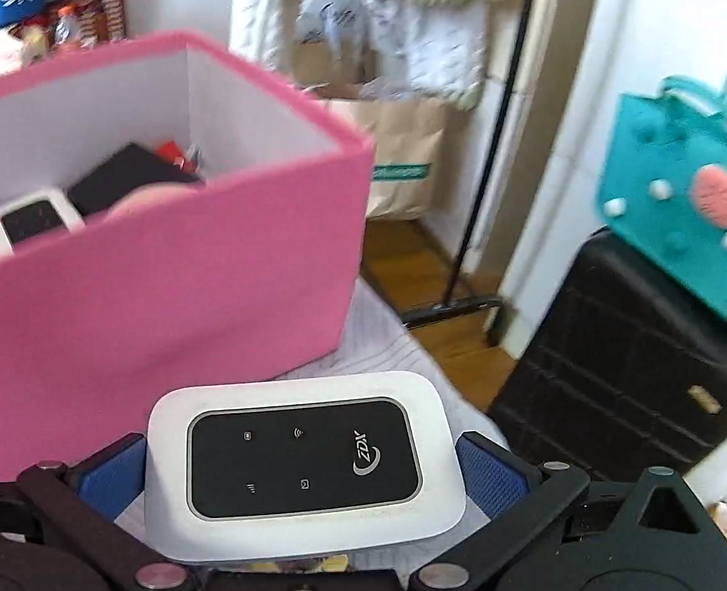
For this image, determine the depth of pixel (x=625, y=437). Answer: roughly 63.5 centimetres
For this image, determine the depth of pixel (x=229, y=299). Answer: roughly 15.9 centimetres
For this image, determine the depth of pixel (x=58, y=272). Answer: roughly 10.8 centimetres
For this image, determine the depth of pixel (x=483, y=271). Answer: roughly 132.2 centimetres
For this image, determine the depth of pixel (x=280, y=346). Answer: roughly 19.6 centimetres
